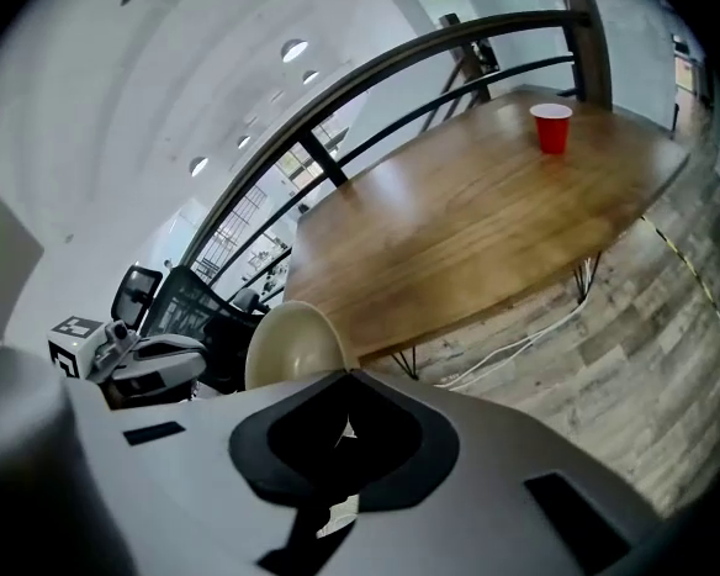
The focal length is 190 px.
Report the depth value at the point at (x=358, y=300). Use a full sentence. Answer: Measured from the camera, the point at (x=358, y=300) is 0.314 m away.
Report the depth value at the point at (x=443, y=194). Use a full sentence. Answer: Measured from the camera, the point at (x=443, y=194) is 0.321 m away.
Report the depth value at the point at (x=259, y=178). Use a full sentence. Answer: Measured from the camera, the point at (x=259, y=178) is 0.613 m away.
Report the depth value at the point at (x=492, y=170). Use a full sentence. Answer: Measured from the camera, the point at (x=492, y=170) is 0.276 m away.
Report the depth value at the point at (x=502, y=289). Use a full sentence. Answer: Measured from the camera, the point at (x=502, y=289) is 0.194 m away.
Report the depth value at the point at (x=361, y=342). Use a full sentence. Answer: Measured from the camera, the point at (x=361, y=342) is 0.270 m away.
